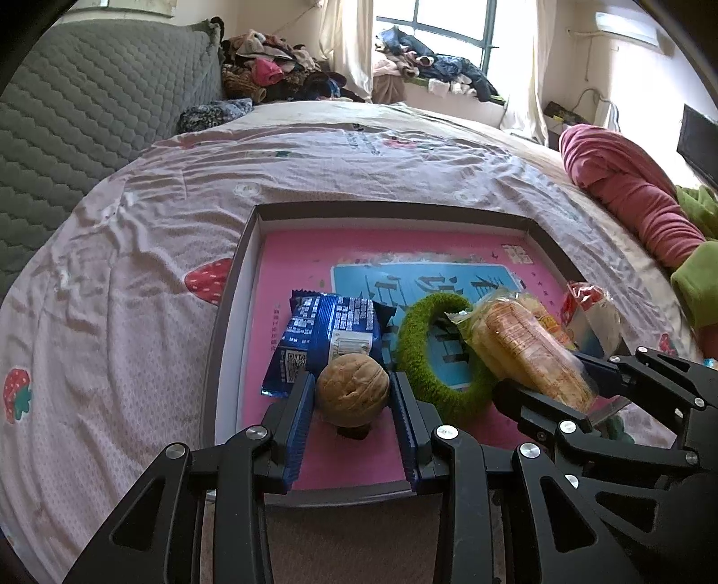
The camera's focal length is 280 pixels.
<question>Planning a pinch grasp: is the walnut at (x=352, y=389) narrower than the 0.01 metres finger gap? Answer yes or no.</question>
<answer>no</answer>
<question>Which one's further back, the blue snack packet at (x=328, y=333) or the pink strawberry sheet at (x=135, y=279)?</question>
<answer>pink strawberry sheet</answer>
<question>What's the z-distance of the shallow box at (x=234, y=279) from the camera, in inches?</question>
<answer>6.7</answer>
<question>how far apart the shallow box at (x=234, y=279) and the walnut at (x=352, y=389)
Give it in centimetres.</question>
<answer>11.2</answer>
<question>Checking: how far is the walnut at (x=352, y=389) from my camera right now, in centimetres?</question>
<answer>11.0</answer>
